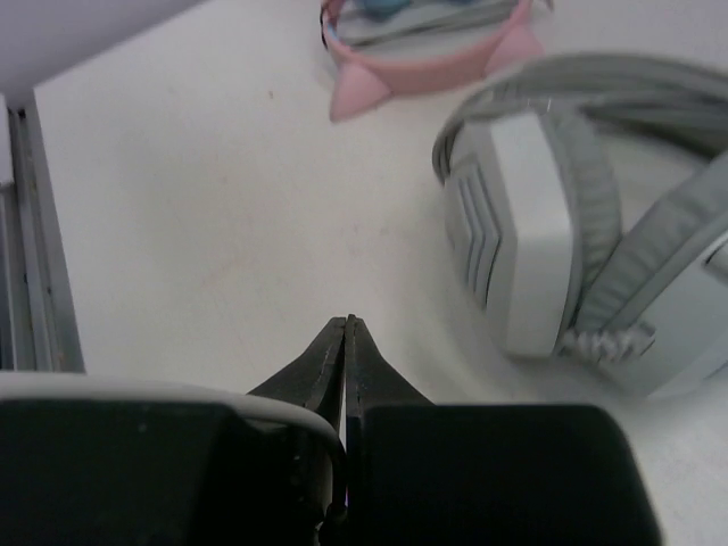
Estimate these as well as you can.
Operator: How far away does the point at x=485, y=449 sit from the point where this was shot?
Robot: Looks like 3.2 centimeters.
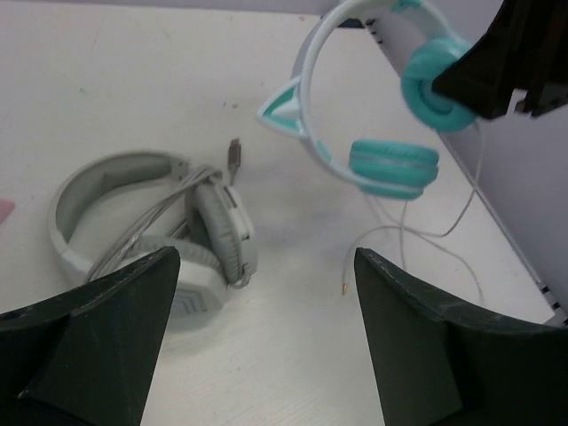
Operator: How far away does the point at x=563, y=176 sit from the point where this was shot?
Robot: Looks like 57.4 centimeters.
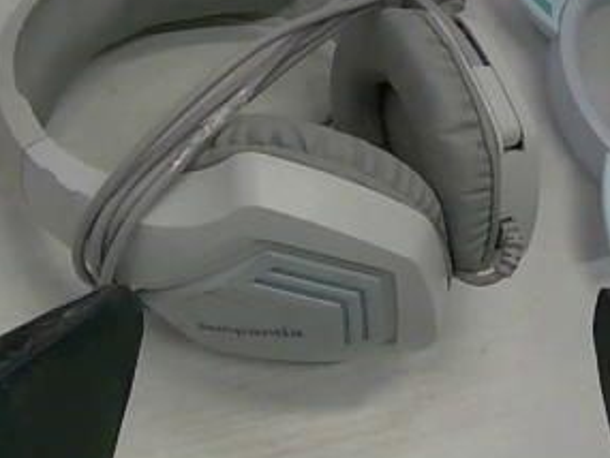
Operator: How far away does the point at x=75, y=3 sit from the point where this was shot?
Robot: Looks like 34.1 centimeters.
